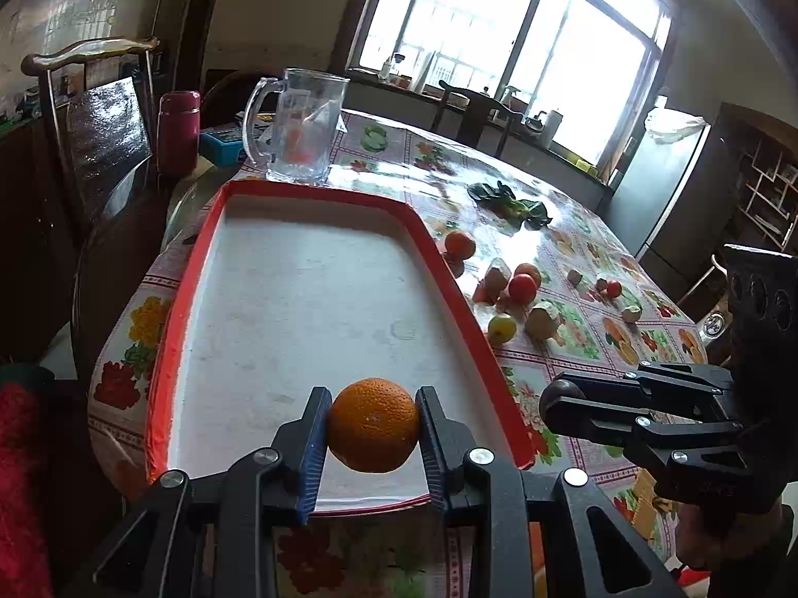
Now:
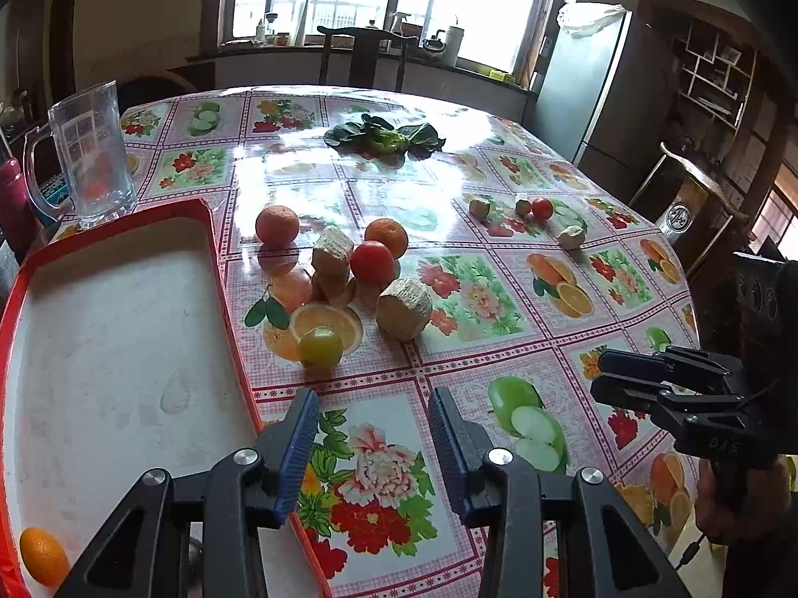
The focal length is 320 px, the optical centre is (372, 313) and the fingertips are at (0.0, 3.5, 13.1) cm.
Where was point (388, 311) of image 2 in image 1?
[536, 318]
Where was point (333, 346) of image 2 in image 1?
[512, 329]
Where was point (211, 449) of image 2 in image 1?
[435, 369]
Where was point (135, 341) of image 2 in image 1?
[359, 284]
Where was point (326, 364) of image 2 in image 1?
[505, 338]
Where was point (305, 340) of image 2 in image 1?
[498, 319]
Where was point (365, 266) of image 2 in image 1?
[519, 289]
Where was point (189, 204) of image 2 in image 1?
[397, 204]
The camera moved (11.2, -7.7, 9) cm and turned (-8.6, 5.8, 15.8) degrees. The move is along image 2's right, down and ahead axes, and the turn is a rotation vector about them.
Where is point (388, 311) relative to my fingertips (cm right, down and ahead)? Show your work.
In image 1: (536, 318)
Lens distortion: too large to triangulate
Estimated depth ≈ 20.3 cm
Right of the camera = (x − centre x) × depth ÷ focal length = (388 − 372) × 20.3 ÷ 320 = 1.0 cm
Down from the camera = (y − centre y) × depth ÷ focal length = (311 − 313) × 20.3 ÷ 320 = -0.1 cm
Offset = (right, down, depth) − fingertips = (1.0, -0.1, 20.3) − (0.0, 3.5, 13.1) = (1.0, -3.6, 7.2) cm
Would the fingertips close on that exact spot? no
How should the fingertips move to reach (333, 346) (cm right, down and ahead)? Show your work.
In image 1: (512, 329)
Lens distortion: too large to triangulate
Estimated depth ≈ 18.0 cm
Right of the camera = (x − centre x) × depth ÷ focal length = (333 − 372) × 18.0 ÷ 320 = -2.2 cm
Down from the camera = (y − centre y) × depth ÷ focal length = (346 − 313) × 18.0 ÷ 320 = 1.9 cm
Offset = (right, down, depth) − fingertips = (-2.2, 1.9, 18.0) − (0.0, 3.5, 13.1) = (-2.2, -1.6, 4.9) cm
Would the fingertips close on that exact spot? no
